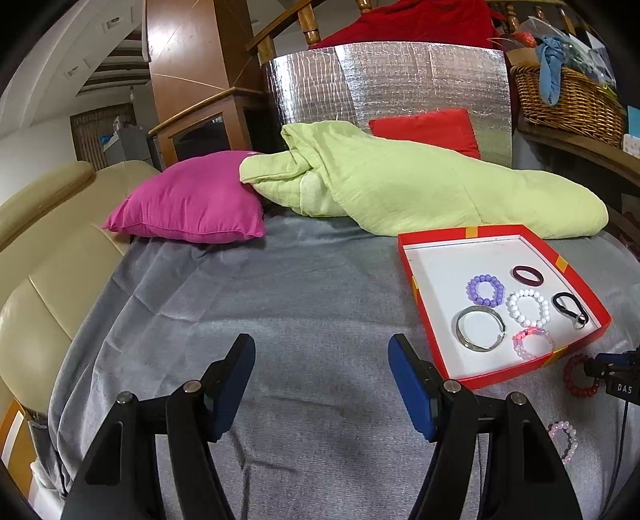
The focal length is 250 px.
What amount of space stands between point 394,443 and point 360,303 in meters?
0.182

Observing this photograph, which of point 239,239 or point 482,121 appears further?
point 482,121

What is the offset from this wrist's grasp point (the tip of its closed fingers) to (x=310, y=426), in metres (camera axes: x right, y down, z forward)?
(-0.008, 0.101, 0.059)

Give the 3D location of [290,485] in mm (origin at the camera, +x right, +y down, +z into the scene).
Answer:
(-24, 173, 146)

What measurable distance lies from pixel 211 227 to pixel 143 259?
20.5 cm

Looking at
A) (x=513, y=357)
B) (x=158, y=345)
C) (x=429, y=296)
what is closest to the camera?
(x=513, y=357)

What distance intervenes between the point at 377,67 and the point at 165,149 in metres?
0.924

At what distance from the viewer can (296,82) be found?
76.8 centimetres

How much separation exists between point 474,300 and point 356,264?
19.0cm

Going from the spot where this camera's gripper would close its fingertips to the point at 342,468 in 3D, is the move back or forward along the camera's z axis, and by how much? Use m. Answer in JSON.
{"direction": "forward", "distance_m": 0.022}

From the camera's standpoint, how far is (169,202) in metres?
0.439

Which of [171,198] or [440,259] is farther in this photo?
[171,198]

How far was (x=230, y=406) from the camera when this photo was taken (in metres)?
0.075

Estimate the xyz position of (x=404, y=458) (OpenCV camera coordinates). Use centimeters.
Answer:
(6.9, 14.9, 14.9)

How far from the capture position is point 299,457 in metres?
0.166

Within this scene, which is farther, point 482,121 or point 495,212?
point 482,121

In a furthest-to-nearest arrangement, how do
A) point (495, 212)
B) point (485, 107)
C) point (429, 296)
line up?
point (485, 107)
point (495, 212)
point (429, 296)

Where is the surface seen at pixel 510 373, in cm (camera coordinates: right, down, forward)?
(17.8, 9.2, 16.4)

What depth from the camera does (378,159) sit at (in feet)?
1.298

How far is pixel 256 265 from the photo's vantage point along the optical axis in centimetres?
46.6

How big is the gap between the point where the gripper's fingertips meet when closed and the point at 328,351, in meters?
0.140

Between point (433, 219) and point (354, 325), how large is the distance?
257 millimetres

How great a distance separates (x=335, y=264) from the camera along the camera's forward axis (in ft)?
1.316

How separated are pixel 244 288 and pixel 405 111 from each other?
890 mm

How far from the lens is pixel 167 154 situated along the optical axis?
0.809m

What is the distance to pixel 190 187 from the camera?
46.2 centimetres

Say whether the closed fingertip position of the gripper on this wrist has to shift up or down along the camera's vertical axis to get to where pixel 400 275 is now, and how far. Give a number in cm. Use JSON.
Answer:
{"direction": "up", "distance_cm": 3.3}
